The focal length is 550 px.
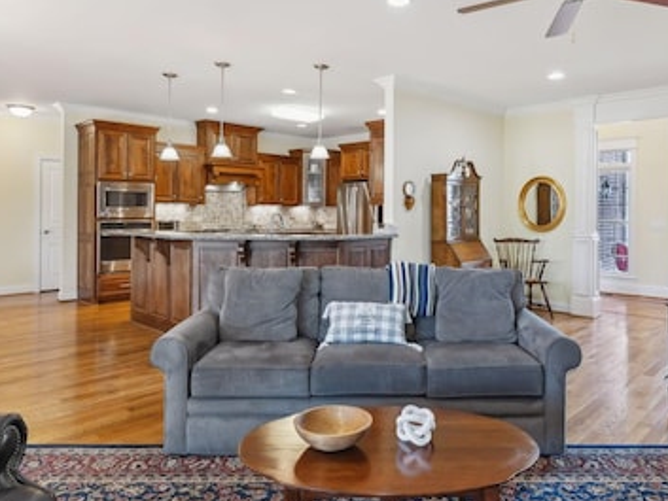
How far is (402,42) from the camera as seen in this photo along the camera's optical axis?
14.5 ft

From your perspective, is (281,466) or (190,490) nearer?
(281,466)

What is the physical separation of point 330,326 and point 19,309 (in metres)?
5.51

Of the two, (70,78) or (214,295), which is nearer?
(214,295)

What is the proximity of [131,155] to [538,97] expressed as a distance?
546 cm

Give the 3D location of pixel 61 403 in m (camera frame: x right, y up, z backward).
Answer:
(-1.75, -0.98, -3.78)

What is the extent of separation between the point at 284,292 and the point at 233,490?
1195mm

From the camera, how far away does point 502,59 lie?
16.0 feet

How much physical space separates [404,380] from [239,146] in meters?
6.61

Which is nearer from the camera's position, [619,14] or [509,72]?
[619,14]

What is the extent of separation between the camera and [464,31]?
4.10 metres

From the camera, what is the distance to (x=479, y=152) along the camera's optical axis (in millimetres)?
6911

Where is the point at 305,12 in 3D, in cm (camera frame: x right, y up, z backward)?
(-19, 168, -382)

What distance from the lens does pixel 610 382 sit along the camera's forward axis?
13.3 ft

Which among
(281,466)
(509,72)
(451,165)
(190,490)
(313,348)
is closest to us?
(281,466)

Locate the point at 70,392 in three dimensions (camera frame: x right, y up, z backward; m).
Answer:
(-1.80, -0.97, -4.00)

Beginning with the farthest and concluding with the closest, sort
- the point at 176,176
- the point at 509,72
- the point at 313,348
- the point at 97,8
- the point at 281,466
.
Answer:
the point at 176,176, the point at 509,72, the point at 97,8, the point at 313,348, the point at 281,466

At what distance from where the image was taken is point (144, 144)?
311 inches

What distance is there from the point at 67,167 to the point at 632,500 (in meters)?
7.52

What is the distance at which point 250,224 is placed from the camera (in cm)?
945

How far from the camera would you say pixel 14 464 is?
1.83 meters

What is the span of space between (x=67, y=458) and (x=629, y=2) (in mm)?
4284

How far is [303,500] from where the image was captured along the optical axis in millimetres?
1911
